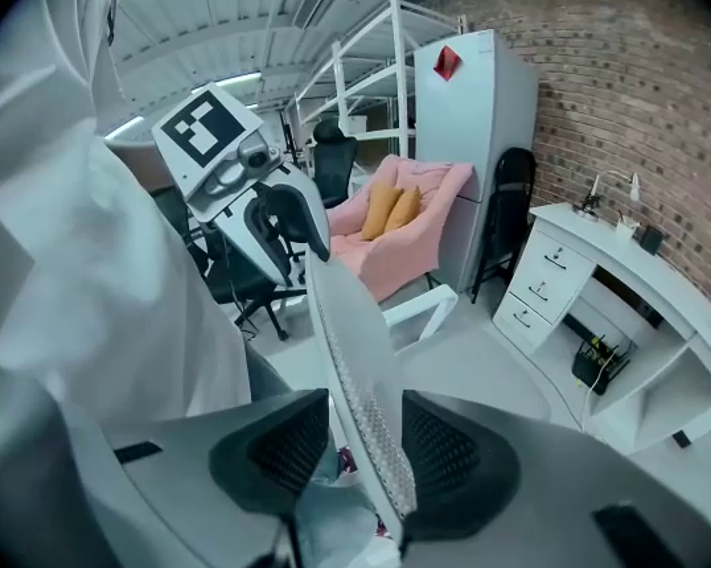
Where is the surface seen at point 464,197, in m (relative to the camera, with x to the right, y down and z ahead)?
(0.582, -0.475, 0.944)

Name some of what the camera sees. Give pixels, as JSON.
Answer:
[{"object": "backrest", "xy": [358, 358]}, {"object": "white desk", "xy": [628, 291]}]

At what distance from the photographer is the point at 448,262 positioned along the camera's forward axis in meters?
1.235

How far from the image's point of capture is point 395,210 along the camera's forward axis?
3.427 ft

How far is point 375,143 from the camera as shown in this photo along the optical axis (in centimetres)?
216.7

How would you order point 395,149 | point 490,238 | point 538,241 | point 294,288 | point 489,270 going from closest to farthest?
point 538,241 → point 490,238 → point 489,270 → point 294,288 → point 395,149

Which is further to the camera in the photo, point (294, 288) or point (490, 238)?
point (294, 288)

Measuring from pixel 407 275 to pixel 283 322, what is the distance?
88.5cm

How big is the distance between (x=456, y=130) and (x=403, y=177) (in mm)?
412

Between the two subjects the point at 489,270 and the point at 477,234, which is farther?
the point at 489,270

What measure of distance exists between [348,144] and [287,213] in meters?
1.395

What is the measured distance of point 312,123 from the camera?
9.411ft

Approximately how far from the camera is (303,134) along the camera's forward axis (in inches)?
128.26

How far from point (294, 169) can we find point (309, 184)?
24 millimetres

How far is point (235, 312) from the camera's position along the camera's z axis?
4.755 feet

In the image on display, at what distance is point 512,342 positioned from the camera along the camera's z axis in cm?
98.5

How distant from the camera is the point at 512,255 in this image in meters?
1.260

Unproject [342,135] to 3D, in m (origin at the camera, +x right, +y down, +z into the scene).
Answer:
(-0.102, -1.086, 1.272)
